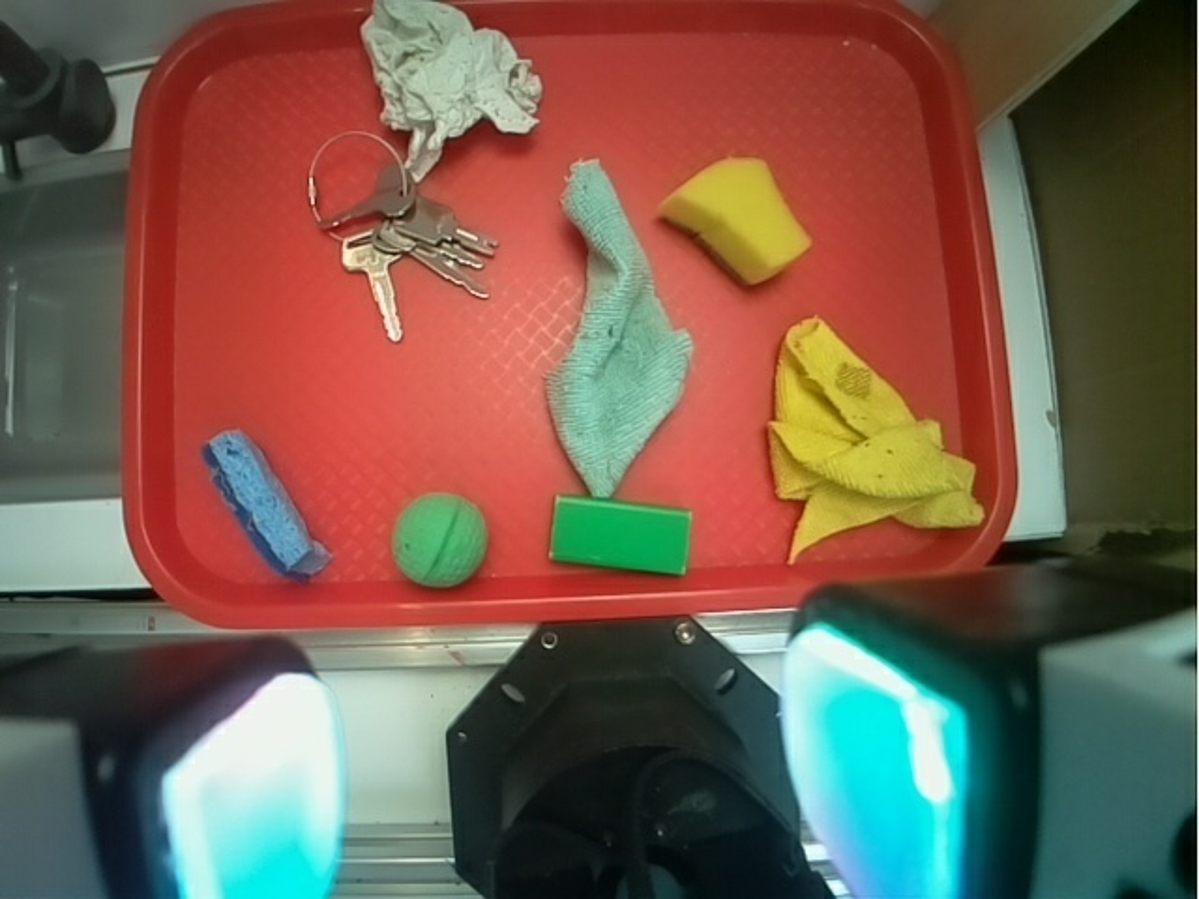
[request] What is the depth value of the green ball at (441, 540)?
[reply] 25 centimeters
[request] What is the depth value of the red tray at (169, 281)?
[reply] 28 centimeters
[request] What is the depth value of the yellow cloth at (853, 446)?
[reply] 26 centimeters
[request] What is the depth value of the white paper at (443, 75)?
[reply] 26 centimeters
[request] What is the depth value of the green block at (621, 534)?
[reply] 26 centimeters
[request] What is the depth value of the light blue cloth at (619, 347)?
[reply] 27 centimeters
